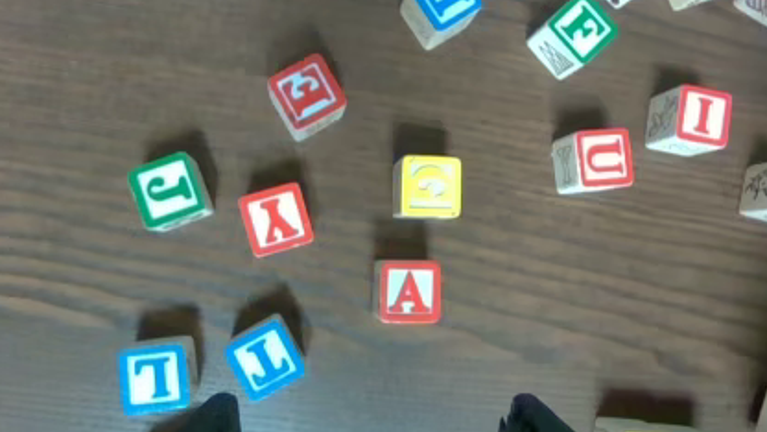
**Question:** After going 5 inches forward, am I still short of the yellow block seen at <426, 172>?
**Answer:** Yep

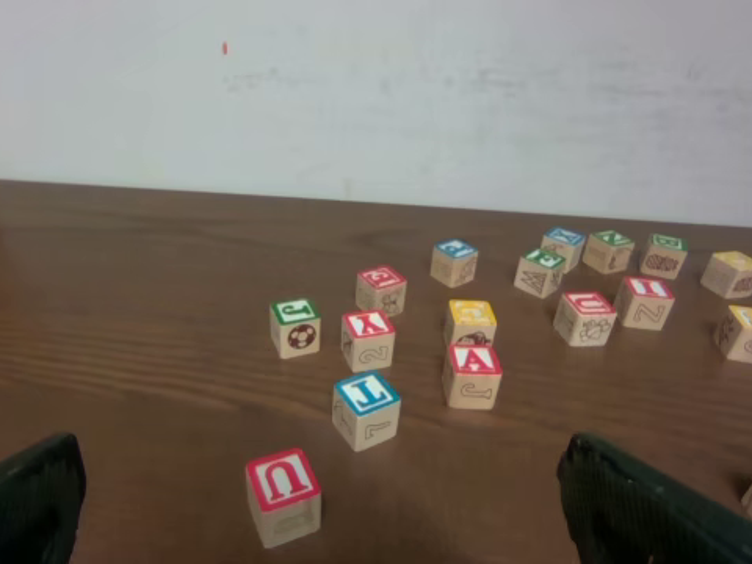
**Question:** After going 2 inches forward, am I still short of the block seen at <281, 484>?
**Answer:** Yep

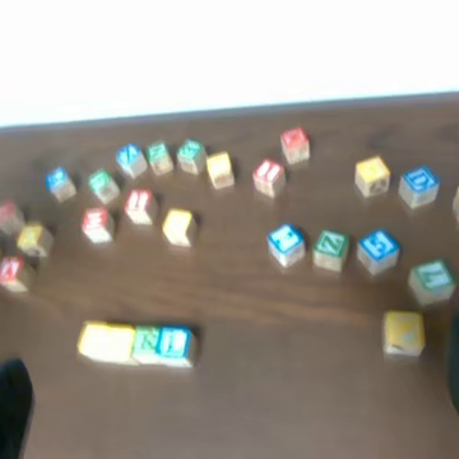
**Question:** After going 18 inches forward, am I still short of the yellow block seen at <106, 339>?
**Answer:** Nope

